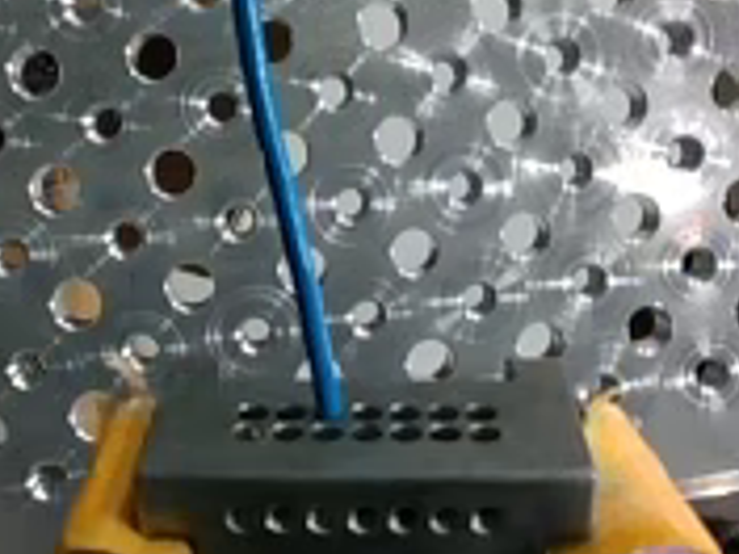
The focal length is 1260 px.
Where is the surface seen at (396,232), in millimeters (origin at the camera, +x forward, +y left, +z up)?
(222, -5, 8)

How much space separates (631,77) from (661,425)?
0.206 feet

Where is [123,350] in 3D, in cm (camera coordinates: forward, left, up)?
(22.0, 4.3, -1.3)

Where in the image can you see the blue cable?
[258, 56]

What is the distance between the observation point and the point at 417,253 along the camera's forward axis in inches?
8.81

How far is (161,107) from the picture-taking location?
0.215 metres

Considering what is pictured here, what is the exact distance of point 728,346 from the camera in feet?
0.753

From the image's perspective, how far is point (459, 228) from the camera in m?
0.223

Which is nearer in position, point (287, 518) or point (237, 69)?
point (287, 518)

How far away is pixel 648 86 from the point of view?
22.3 cm

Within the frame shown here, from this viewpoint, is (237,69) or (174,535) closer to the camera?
(174,535)

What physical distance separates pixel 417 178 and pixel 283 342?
0.037m

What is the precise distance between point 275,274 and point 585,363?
2.28 inches

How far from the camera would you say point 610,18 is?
22.1cm

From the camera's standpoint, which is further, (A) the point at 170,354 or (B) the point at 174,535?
(A) the point at 170,354

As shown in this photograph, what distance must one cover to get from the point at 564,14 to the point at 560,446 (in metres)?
0.123

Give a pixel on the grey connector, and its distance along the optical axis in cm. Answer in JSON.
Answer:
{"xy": [367, 467], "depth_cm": 11.1}

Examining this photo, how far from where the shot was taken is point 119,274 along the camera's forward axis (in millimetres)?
218

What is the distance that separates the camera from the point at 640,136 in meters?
0.224
